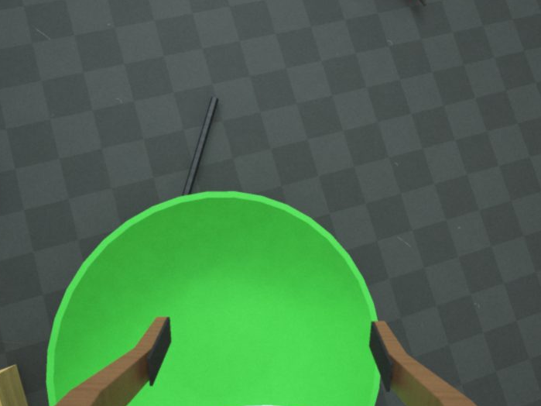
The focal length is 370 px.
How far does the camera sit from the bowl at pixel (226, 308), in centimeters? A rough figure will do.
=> Estimated at 21 centimeters.
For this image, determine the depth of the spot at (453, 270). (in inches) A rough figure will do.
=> It's about 9 inches away.
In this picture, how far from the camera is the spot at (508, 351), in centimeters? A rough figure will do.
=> Approximately 24 centimeters.
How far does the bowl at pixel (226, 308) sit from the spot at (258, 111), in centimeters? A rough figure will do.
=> Best guess: 12 centimeters.
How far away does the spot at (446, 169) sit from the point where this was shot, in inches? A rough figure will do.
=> The depth is 10 inches.
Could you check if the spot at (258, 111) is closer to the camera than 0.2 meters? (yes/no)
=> No.
